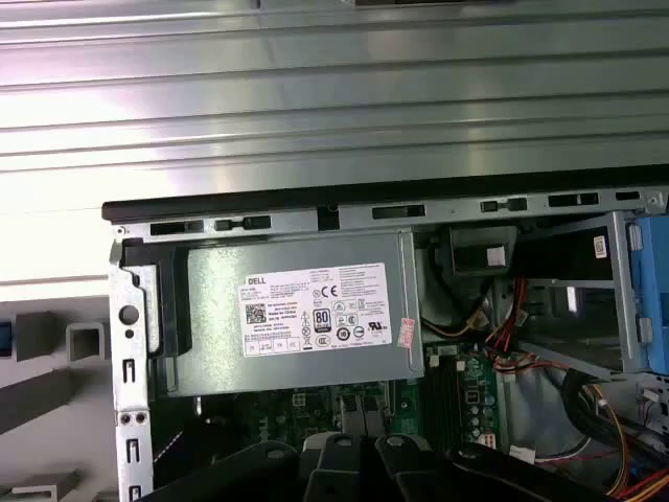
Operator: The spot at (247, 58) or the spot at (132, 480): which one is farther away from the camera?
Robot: spot at (247, 58)
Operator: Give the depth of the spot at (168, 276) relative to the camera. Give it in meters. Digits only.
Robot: 0.206
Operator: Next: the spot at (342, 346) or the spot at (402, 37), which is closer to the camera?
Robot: spot at (342, 346)
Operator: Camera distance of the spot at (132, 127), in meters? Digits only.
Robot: 0.378
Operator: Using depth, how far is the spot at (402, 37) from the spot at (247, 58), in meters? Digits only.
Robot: 0.148
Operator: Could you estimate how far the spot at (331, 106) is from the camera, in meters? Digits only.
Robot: 0.383
